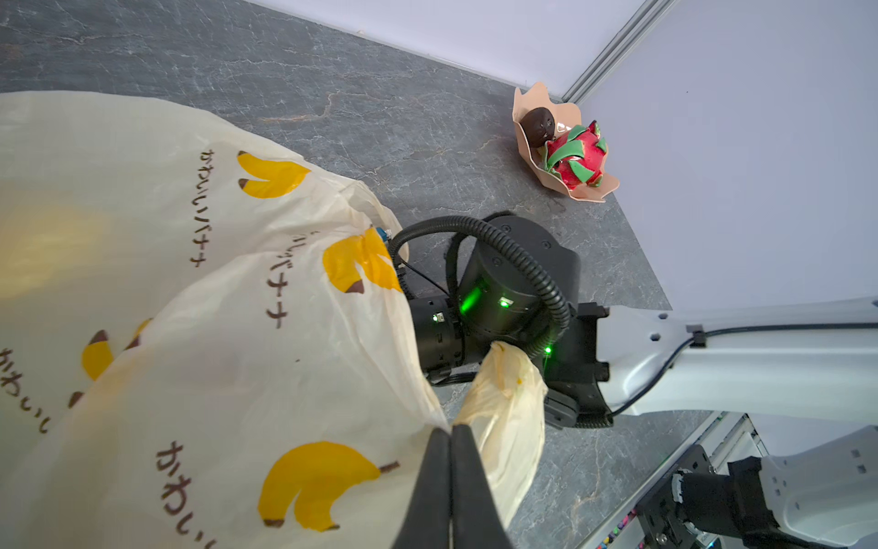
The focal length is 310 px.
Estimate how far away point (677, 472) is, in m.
0.437
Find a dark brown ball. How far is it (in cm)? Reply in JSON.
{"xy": [538, 122], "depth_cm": 54.5}
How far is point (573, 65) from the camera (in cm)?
74.9
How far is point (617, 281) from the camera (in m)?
0.580
